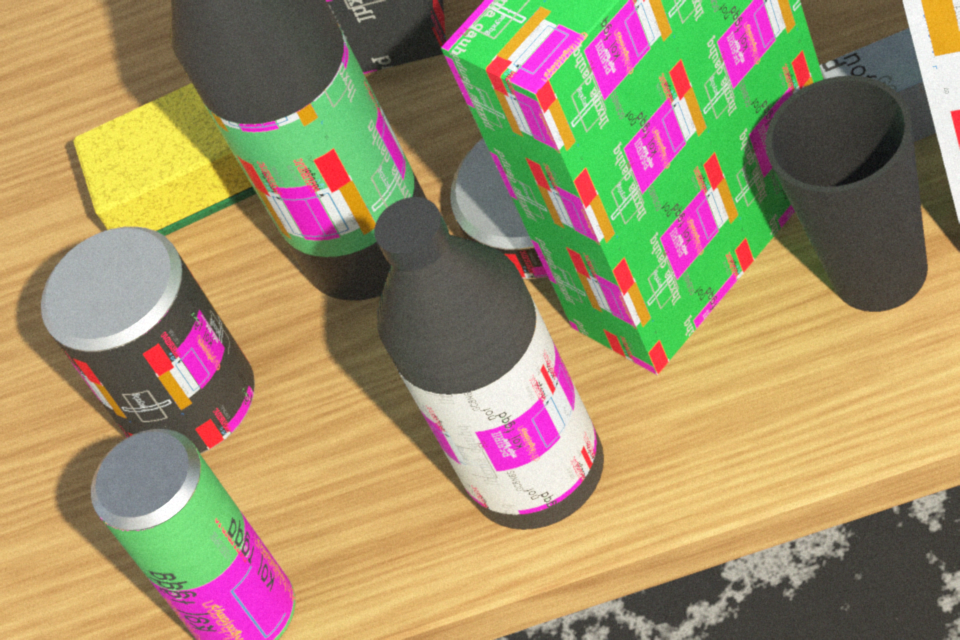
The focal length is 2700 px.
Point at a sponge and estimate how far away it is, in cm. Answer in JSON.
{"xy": [161, 165], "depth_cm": 145.1}
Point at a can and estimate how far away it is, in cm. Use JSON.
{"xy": [147, 337], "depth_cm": 130.3}
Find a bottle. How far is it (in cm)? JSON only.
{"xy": [484, 371], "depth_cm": 119.4}
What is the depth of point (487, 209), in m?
1.37
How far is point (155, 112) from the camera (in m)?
1.48
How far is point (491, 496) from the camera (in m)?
1.28
